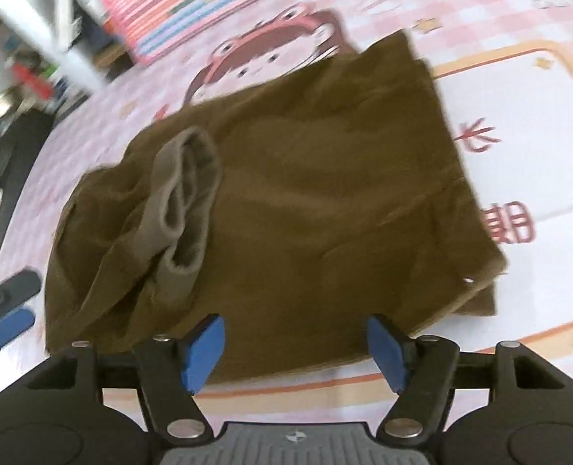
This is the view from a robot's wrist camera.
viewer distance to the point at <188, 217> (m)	0.242
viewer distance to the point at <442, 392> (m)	0.066
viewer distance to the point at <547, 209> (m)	0.160
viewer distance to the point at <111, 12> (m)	0.472
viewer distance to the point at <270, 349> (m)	0.188
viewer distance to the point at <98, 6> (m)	0.480
